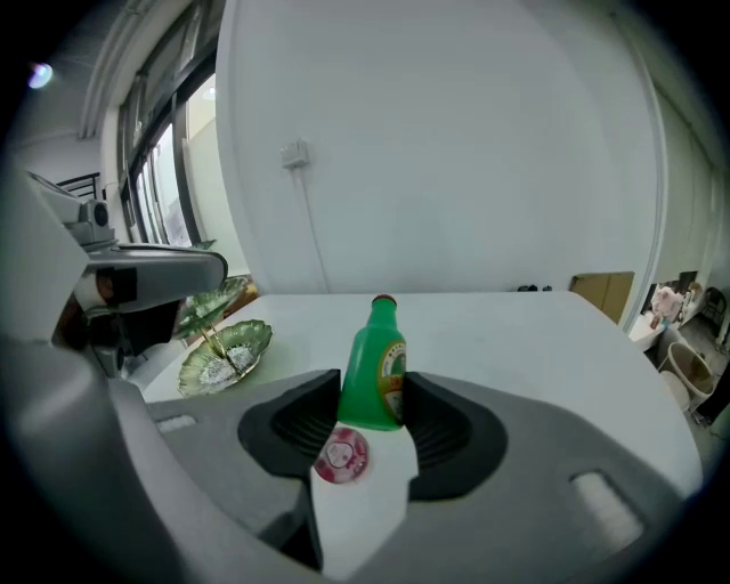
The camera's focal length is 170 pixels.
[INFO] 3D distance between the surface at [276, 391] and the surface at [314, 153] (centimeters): 65.3
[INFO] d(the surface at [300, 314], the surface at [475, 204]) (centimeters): 63.0
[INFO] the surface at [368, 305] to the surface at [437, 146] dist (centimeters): 51.2
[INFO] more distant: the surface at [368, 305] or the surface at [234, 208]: surface at [234, 208]
